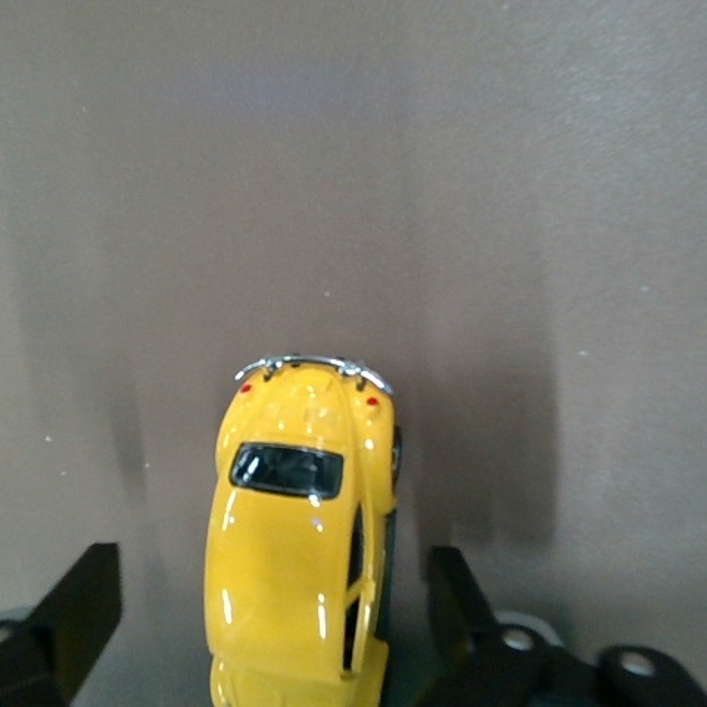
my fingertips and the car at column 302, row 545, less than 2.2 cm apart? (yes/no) no
